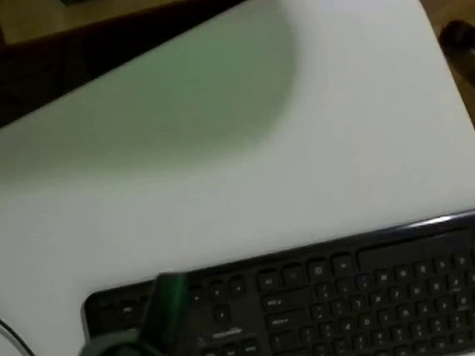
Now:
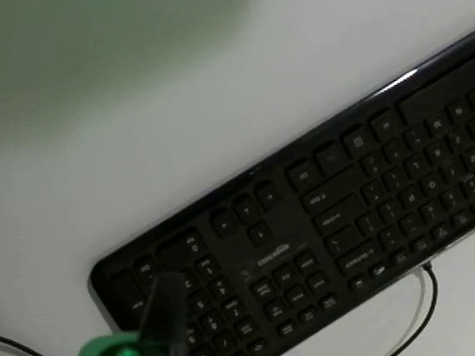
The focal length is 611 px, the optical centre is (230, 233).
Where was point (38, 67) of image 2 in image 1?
[103, 141]
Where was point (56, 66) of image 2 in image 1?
[116, 144]
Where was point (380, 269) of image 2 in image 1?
out of view
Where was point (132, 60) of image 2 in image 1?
[171, 157]
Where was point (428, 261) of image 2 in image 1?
out of view
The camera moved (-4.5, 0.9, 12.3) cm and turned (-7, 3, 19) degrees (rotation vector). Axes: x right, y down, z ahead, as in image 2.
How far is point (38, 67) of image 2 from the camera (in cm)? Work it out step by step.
In image 1: (103, 141)
Lens distortion: small
With the camera's turn undone = (103, 141) rotated by (7, -3, -19) degrees = (30, 116)
Disparity in y = 116 - 67 = 49 px
Pixels from centre = 116 - 233 = -117 px
Depth = (focal length × move down - pixels from centre × move ahead) / disparity = (611 × 0.9 - (-117) × 12.3) / 49 = (549.9 - (-1439.1)) / 49 = 1989 / 49 = 40.6 cm
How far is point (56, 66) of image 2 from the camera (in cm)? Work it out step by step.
In image 1: (116, 144)
Lens distortion: small
With the camera's turn undone = (116, 144) rotated by (7, -3, -19) degrees = (44, 115)
Disparity in y = 115 - 66 = 49 px
Pixels from centre = 115 - 233 = -118 px
Depth = (focal length × move down - pixels from centre × move ahead) / disparity = (611 × 0.9 - (-118) × 12.3) / 49 = (549.9 - (-1451.4)) / 49 = 2001.3 / 49 = 40.8 cm
